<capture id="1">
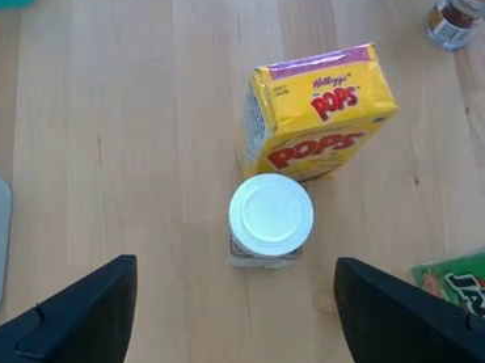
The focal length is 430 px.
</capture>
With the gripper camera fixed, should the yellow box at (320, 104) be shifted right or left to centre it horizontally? left
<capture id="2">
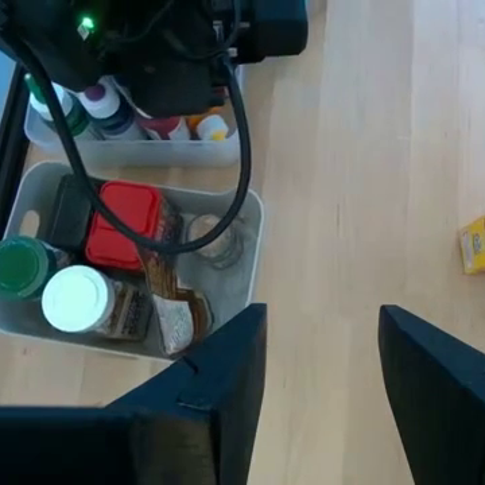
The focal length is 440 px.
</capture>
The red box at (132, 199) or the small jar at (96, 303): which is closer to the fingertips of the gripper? the small jar
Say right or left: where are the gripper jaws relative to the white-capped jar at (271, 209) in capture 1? left
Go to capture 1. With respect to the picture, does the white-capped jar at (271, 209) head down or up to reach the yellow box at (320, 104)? up
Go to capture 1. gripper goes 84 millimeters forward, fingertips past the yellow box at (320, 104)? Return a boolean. false
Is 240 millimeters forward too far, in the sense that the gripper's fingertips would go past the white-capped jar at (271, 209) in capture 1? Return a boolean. true
